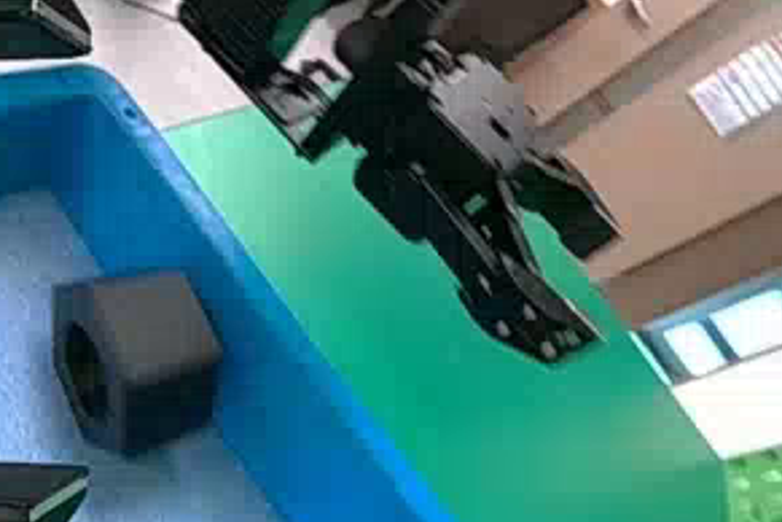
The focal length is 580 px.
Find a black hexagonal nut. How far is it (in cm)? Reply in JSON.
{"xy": [135, 340], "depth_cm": 26.9}
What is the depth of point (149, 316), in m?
0.281
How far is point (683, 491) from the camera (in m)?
0.840
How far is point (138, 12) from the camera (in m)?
1.712
